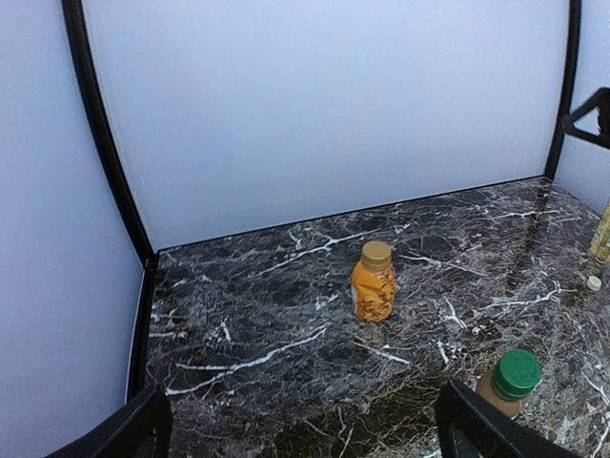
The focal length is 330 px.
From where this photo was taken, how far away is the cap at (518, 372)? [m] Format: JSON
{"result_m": 0.199}
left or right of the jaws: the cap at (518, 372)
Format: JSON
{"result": "right"}
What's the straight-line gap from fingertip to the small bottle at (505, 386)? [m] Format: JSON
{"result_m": 0.203}
